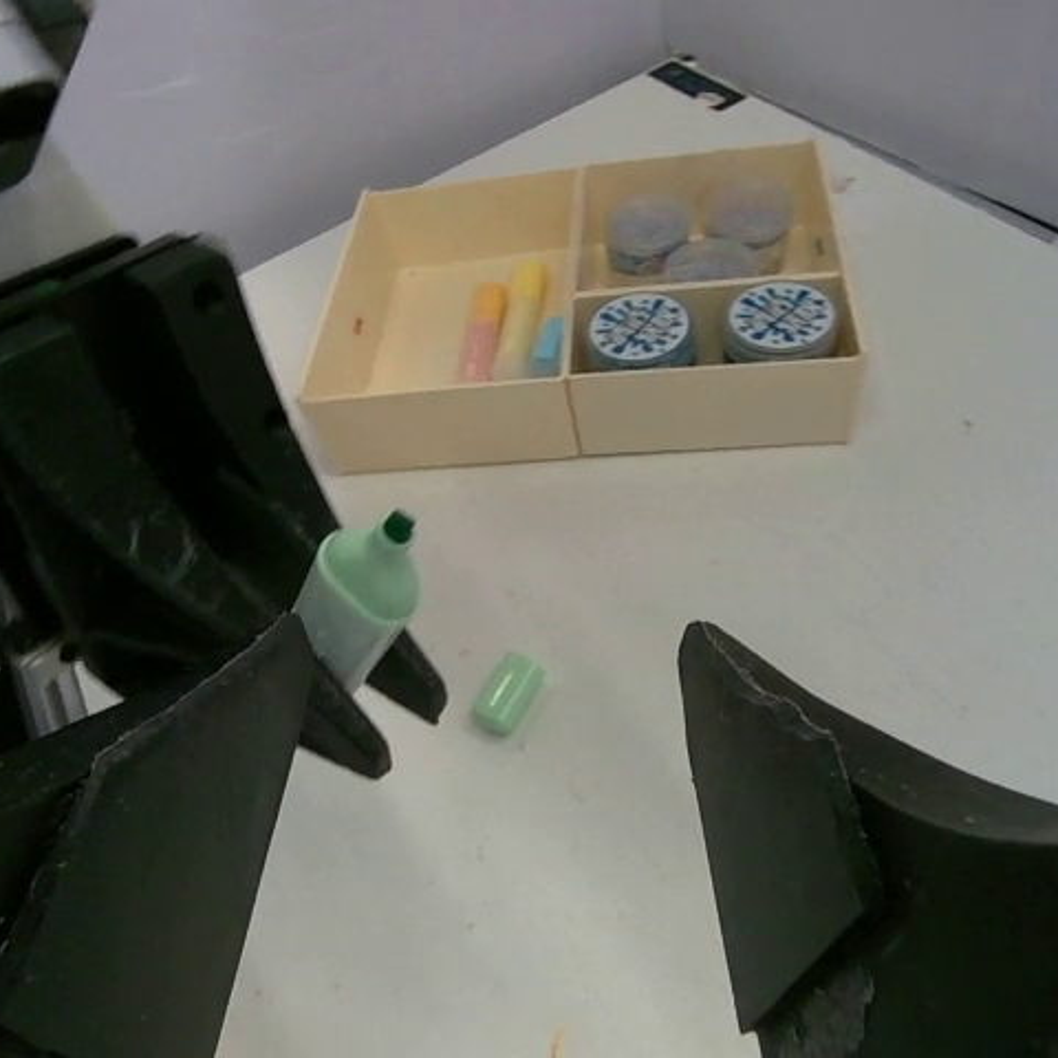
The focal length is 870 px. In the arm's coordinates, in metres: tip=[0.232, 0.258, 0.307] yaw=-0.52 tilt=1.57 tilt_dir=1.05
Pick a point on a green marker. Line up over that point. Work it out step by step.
Green marker: at (360, 596)
Where the gripper would land: (628, 995)
Offset right in the picture ≈ -0.029 m
Offset up in the picture ≈ 0.018 m
Picture right, in the arm's axes = (cos(yaw), sin(yaw)) = (cos(-0.52), sin(-0.52)) = (0.868, -0.497)
Picture up, in the arm's axes = (-sin(yaw), cos(yaw)) = (0.497, 0.868)
Move = offset right · picture right + offset up · picture up = -0.029 · (0.868, -0.497) + 0.018 · (0.497, 0.868) = (-0.016, 0.030) m
New position = tip + move = (0.232, 0.258) + (-0.016, 0.030) = (0.216, 0.288) m
Distance to move = √((-0.016)² + 0.030²) = 0.034 m
Lined up to begin with (within 0.02 m)? 0.034 ≥ 0.02, so no
